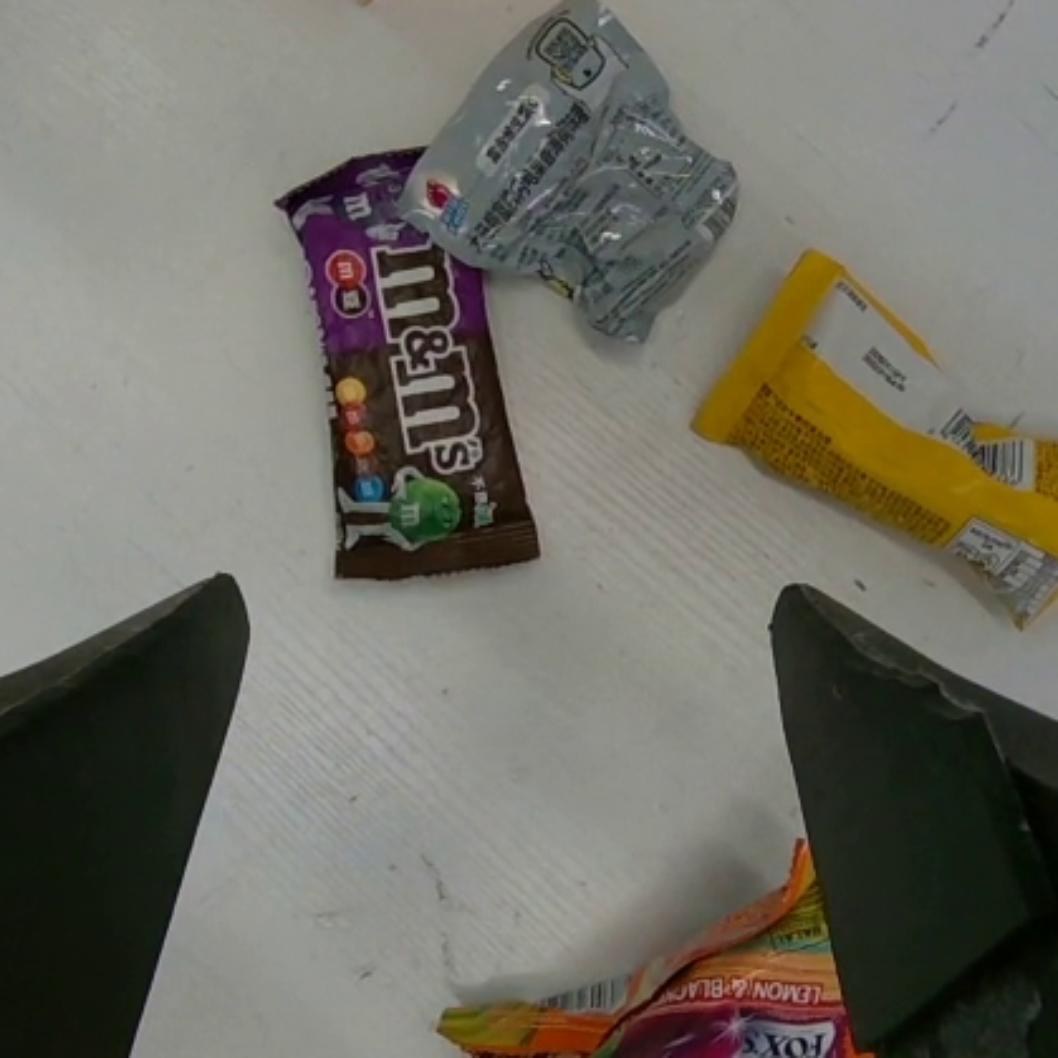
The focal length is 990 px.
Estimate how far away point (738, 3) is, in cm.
32.3
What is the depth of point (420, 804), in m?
0.307
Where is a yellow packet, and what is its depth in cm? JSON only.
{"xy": [837, 395], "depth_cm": 29.0}
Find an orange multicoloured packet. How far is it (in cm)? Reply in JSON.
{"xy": [736, 1011], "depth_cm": 25.5}
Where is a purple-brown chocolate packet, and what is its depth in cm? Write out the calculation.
Position in the image: (427, 468)
Edge pixels: (374, 155), (439, 571)
Size in pixels = sqrt((439 - 374)**2 + (571 - 155)**2) = 421 px
Real size ~ 12.8 cm
Depth = focal length * real size / size in pixels = 990 * 12.8 / 421 = 30.1 cm
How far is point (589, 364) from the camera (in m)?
0.315
